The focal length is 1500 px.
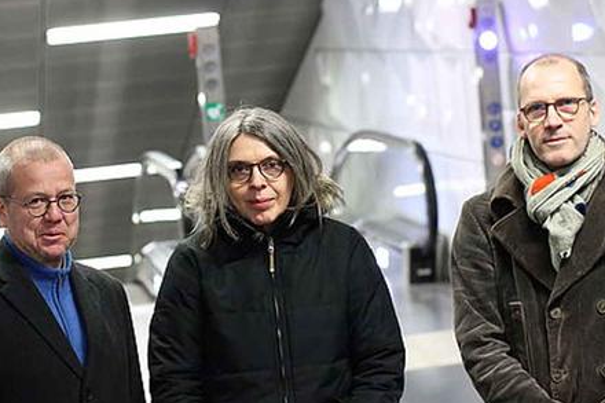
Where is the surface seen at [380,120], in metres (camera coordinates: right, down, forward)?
(0.69, -0.73, 13.44)

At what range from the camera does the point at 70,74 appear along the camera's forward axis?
15431mm

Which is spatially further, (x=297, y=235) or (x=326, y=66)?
(x=326, y=66)

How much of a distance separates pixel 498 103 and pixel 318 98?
5503 millimetres

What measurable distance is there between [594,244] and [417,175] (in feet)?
27.3

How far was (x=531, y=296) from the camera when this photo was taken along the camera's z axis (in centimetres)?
327

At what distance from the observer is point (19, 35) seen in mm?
14387

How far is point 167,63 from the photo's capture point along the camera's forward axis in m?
15.6

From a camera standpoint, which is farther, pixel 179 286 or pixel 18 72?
pixel 18 72

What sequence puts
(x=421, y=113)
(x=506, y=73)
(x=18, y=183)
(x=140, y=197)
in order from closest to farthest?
1. (x=18, y=183)
2. (x=506, y=73)
3. (x=421, y=113)
4. (x=140, y=197)

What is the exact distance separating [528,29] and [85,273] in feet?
22.1

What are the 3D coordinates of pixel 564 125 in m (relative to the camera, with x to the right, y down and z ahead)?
(0.56, -0.16, 3.24)

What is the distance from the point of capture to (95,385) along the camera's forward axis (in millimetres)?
3086

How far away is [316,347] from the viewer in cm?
319

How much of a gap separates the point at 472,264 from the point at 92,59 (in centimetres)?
1223

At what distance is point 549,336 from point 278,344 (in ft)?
1.91

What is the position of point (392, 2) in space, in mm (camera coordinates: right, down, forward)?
(757, -1677, 12622)

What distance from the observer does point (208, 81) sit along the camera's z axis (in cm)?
1123

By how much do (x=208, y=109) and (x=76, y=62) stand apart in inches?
172

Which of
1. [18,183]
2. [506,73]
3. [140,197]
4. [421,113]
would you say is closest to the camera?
[18,183]

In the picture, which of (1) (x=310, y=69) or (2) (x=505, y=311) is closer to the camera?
(2) (x=505, y=311)

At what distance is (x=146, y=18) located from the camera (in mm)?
14632

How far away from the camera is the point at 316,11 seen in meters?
15.1
